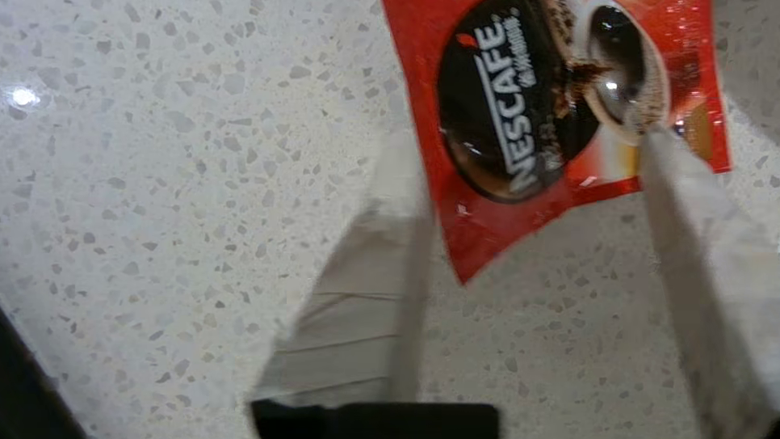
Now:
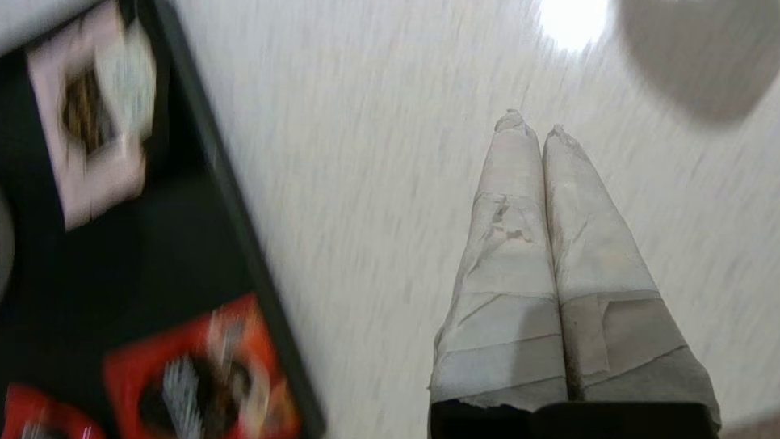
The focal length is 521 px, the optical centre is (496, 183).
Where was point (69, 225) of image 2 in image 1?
out of view
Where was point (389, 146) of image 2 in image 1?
[262, 221]
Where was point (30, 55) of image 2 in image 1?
out of view
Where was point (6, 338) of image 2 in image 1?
out of view
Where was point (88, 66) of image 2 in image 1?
out of view
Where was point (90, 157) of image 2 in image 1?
out of view
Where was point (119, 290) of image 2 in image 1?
out of view
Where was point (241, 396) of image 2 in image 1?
out of view
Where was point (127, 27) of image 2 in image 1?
out of view
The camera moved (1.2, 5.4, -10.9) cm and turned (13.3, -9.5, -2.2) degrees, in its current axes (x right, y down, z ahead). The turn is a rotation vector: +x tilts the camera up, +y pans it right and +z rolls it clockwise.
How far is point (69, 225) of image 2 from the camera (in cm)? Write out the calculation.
Match in image 1: out of view, so can't triangulate
Depth ≈ 26.7 cm
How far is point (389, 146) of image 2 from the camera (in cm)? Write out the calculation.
Match in image 1: (262, 221)
Lens distortion: small
Without the rotation = (262, 221) rotated by (-13.3, 9.5, 2.2) degrees = (349, 334)
Disparity in y = 334 - 146 = 188 px
Pixels from centre = 334 - 183 = 151 px
Depth = (focal length × move down - pixels from centre × move ahead) / disparity = (521 × 5.4 - 151 × (-10.9)) / 188 = (2813.4 - (-1645.9)) / 188 = 4459.3 / 188 = 23.7 cm
